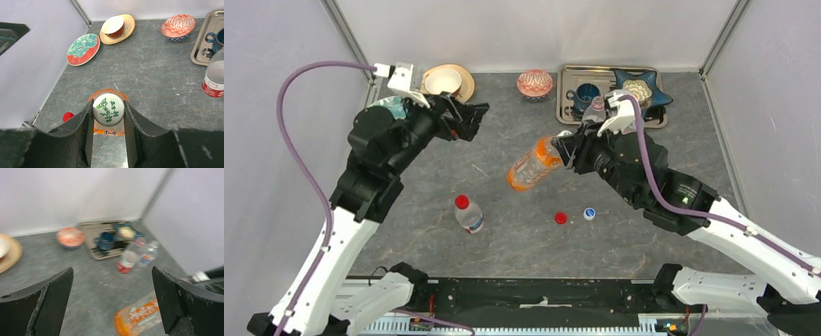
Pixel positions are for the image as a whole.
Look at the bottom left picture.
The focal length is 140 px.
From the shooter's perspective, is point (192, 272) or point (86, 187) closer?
point (86, 187)

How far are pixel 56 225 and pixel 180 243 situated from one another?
726 mm

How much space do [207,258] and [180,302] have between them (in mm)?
809

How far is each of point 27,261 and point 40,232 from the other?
17.2 cm

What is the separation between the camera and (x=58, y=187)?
0.553 meters

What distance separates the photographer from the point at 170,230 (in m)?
0.880

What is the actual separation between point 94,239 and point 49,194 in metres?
0.269

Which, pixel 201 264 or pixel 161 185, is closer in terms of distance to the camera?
pixel 201 264

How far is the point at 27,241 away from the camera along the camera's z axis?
0.591 m

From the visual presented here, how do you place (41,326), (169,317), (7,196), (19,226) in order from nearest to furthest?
(41,326), (169,317), (7,196), (19,226)

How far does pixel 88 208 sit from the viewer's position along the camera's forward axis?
28.33 inches

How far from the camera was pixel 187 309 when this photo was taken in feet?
0.259

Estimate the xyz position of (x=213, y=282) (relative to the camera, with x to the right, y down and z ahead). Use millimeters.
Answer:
(165, 51, 227)

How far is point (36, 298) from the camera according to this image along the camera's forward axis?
77 mm

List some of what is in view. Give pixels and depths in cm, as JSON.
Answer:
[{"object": "orange label", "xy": [140, 316], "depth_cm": 28.2}, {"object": "tray", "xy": [90, 234], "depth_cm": 74.4}, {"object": "red patterned bowl", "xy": [71, 237], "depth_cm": 66.4}, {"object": "blue mug", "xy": [105, 239], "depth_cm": 71.6}]

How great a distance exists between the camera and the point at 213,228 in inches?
27.28

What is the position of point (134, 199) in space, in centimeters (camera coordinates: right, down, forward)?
(12.6, -33.0, 85.4)

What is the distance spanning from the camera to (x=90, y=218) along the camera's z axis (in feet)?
2.565
